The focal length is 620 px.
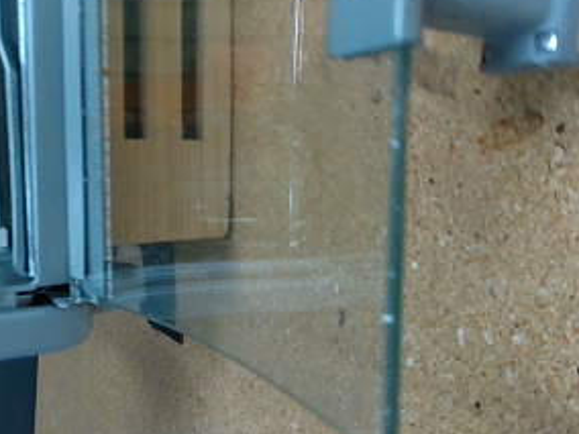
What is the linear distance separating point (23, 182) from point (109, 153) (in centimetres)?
3.9

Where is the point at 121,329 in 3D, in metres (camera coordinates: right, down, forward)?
(-0.118, 0.079, 0.441)

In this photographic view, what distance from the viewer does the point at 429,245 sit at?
181 mm

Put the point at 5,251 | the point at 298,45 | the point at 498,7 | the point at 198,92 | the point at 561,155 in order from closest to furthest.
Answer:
1. the point at 498,7
2. the point at 561,155
3. the point at 298,45
4. the point at 198,92
5. the point at 5,251

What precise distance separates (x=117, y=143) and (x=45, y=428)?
0.554m

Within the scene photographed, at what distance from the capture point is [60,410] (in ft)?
2.055

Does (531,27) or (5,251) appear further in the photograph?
(5,251)

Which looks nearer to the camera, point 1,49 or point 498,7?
point 498,7

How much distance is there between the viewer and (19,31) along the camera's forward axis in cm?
24.1

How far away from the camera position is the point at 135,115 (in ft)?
0.833

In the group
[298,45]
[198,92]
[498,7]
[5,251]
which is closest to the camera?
[498,7]

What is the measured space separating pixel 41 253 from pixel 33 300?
0.061ft

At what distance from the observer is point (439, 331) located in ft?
0.590

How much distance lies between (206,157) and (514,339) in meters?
0.158

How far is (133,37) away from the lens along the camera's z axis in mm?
249

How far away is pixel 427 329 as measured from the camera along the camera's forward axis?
0.184 metres

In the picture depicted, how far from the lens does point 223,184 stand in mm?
278

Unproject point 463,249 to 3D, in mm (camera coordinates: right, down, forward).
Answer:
(48, 9, 171)

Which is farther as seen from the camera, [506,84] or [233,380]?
[233,380]

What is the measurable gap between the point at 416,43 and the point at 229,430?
0.243 meters

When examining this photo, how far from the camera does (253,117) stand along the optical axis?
262mm

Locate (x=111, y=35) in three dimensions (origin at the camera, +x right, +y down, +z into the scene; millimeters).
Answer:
(-68, -69, 239)

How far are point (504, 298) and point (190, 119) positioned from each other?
158 mm
